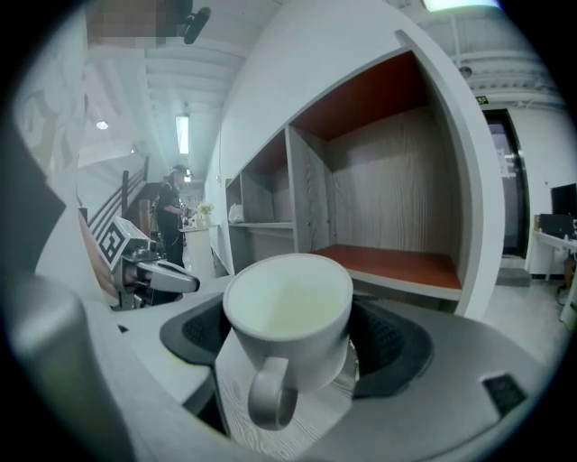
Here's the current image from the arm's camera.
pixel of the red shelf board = (x=397, y=265)
